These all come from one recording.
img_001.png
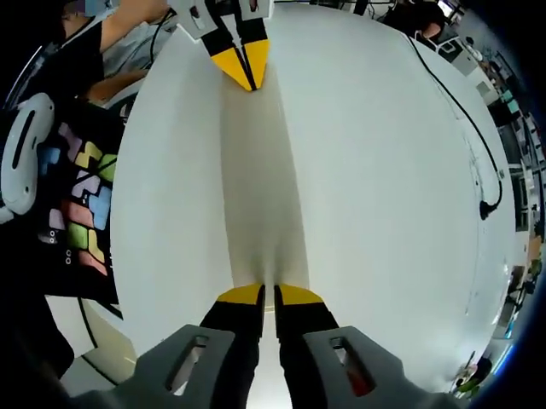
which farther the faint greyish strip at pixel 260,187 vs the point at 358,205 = point at 358,205
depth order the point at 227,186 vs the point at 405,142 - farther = point at 405,142
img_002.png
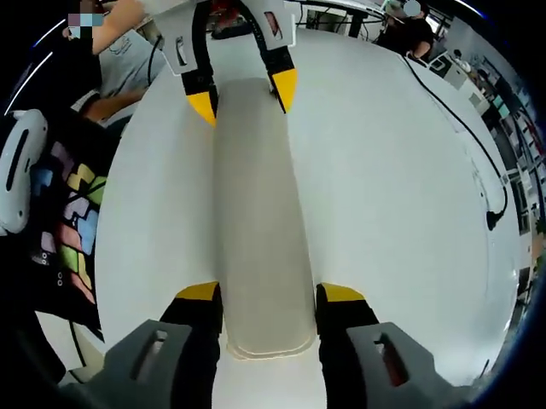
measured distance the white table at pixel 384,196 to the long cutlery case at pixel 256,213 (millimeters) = 121
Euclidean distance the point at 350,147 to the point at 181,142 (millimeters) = 170
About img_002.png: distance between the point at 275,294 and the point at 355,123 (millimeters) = 186
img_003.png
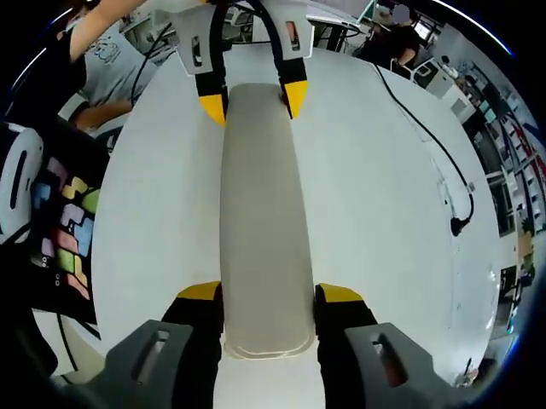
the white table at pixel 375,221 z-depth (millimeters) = 192
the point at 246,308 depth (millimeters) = 85
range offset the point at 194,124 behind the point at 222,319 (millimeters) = 134
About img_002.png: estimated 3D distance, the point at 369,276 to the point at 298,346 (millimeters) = 80
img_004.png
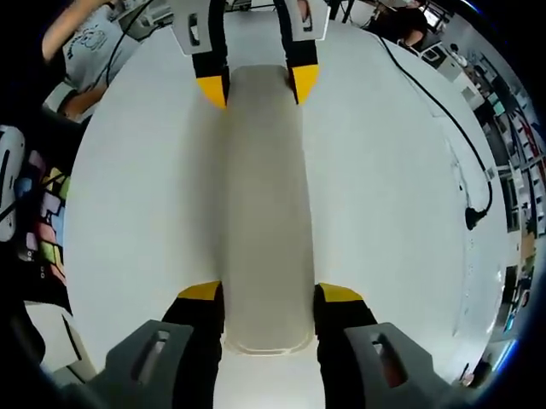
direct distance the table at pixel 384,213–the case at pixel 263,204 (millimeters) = 115
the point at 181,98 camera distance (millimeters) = 156
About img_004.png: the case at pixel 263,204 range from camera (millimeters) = 103
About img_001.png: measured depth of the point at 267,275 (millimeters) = 124
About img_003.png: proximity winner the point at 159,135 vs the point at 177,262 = point at 177,262
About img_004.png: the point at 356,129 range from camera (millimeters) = 160
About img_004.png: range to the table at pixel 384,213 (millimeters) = 141
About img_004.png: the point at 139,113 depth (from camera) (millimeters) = 150
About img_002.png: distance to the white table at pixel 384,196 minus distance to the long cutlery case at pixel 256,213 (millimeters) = 39
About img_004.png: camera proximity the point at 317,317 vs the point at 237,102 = point at 317,317
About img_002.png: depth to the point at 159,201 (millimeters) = 140
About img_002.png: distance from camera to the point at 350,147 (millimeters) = 159
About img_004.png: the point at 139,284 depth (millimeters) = 112
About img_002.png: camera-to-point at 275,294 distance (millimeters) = 89
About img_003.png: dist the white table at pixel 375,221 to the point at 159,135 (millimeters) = 310
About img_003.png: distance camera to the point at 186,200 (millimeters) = 180
